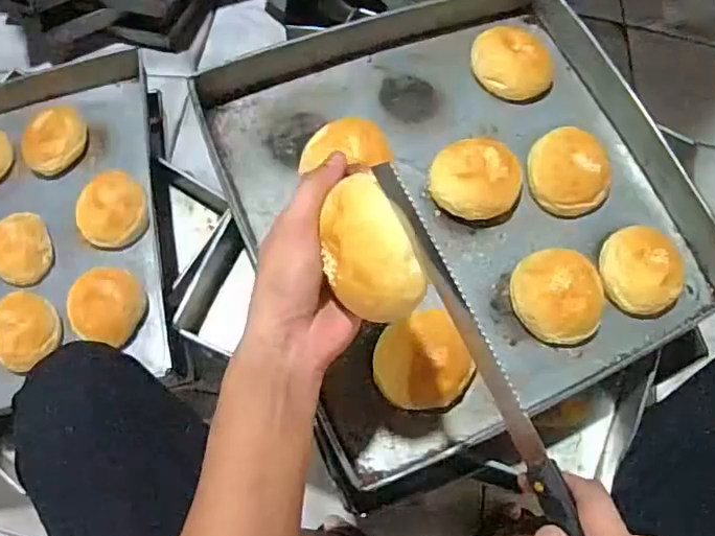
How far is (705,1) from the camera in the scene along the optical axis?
136.2cm

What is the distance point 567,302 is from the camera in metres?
0.578

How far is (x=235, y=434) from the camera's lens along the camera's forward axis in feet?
1.272

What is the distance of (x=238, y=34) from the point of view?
121.6 centimetres

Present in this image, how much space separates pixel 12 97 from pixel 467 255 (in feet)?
2.092

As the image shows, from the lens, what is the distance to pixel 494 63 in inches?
26.56

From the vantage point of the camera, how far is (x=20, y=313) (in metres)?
0.674

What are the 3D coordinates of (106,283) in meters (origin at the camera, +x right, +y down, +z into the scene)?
(-0.289, 0.018, 0.712)

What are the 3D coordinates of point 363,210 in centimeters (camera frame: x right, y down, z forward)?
(0.4, -3.4, 38.1)

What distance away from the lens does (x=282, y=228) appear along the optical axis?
40.0 cm

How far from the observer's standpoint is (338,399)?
23.18 inches

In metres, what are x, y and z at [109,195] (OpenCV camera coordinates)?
(-0.299, -0.086, 0.740)

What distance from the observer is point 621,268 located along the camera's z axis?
59.8 centimetres
